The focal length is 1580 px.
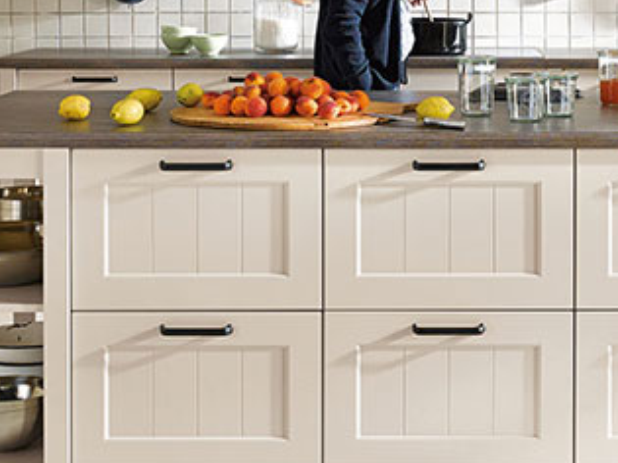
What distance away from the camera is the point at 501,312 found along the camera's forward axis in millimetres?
3260

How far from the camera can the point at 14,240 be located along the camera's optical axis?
3.69 meters

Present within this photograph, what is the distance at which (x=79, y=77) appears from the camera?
5.71m

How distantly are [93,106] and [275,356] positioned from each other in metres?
0.85

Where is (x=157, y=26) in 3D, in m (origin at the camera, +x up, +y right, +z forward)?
(0.80, -0.59, 6.23)

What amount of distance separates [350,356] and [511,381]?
34cm

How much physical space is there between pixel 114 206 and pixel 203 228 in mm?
184

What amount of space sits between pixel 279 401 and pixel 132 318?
0.35m

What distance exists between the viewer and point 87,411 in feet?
10.9

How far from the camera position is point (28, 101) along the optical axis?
155 inches

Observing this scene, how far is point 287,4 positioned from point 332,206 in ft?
8.90

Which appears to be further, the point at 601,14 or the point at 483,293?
the point at 601,14

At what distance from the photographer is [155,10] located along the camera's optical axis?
6220 millimetres

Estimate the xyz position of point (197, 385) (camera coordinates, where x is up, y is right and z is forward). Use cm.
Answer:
(-32, -23, 331)

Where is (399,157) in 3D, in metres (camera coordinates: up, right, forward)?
(0.15, 0.18, 3.23)

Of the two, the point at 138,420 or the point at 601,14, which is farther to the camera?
the point at 601,14

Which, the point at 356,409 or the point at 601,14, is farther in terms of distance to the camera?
the point at 601,14

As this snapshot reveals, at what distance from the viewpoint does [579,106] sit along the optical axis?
3729 millimetres

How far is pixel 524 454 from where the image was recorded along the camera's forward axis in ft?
10.8

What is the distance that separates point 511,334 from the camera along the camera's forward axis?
326 centimetres

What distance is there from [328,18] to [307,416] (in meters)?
1.23
